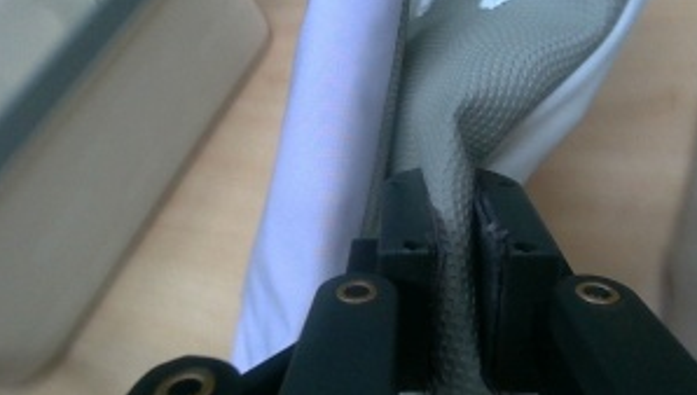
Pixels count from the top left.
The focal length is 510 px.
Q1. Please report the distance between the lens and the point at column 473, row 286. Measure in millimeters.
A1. roughly 87 millimeters

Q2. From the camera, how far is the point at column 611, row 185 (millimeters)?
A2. roughly 171 millimeters

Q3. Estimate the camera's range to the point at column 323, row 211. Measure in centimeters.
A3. roughly 11.6 centimeters

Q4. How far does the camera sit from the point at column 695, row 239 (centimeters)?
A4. roughly 14.6 centimeters

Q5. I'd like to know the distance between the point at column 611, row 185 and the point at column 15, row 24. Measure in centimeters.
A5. roughly 39.6 centimeters

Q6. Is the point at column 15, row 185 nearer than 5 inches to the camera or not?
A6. no

